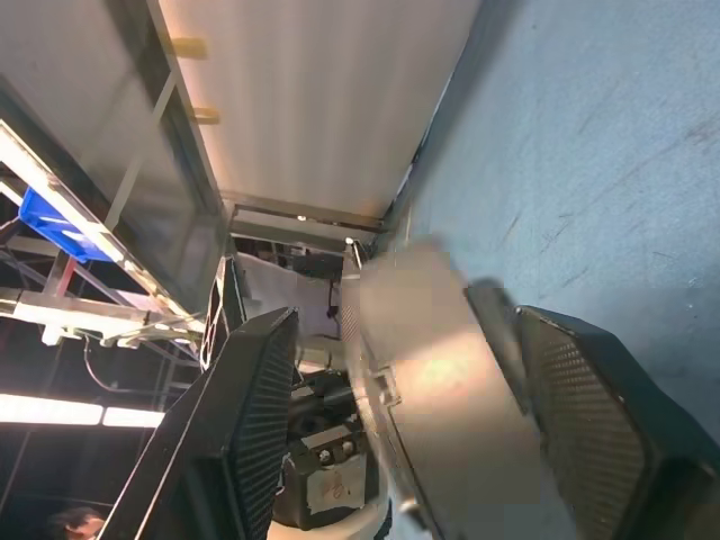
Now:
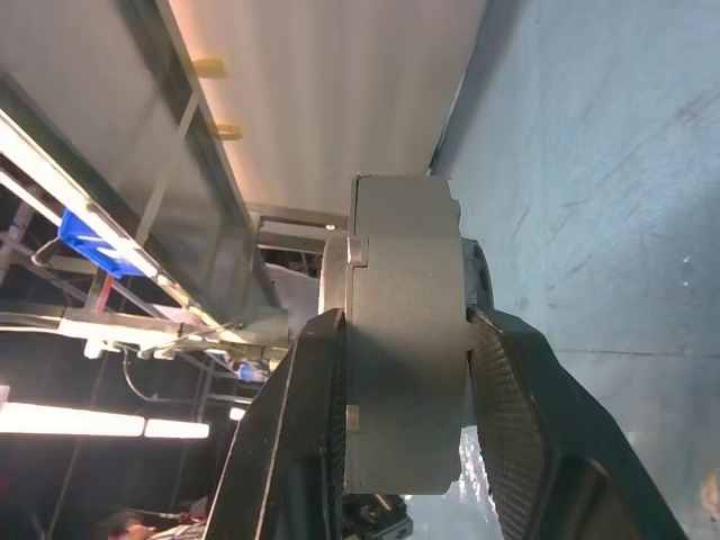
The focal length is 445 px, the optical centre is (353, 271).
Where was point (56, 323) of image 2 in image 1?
[12, 307]
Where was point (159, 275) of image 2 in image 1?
[126, 260]
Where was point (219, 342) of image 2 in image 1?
[188, 332]
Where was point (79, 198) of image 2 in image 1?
[44, 177]
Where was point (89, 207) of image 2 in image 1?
[55, 187]
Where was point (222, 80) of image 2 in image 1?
[202, 61]
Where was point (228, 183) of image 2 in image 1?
[203, 169]
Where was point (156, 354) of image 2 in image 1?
[120, 343]
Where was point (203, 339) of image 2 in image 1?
[170, 328]
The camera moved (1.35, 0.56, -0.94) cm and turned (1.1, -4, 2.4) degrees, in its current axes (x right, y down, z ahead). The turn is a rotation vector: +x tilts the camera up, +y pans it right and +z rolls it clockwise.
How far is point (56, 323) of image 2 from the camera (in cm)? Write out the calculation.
Match in image 1: (12, 307)
Lens distortion: small
Corrected for the turn = (12, 307) rotated by (-1.1, 4, -2.4) degrees = (60, 327)
Shift in x = 60 - 56 = 4 px, too small to triangulate
Depth by eye ≈ 94.2 cm
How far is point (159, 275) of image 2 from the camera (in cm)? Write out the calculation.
Match in image 1: (126, 260)
Lens distortion: small
Corrected for the turn = (126, 260) rotated by (-1.1, 4, -2.4) degrees = (164, 277)
Shift in x = 164 - 159 = 5 px, too small to triangulate
Depth by eye ≈ 72.8 cm
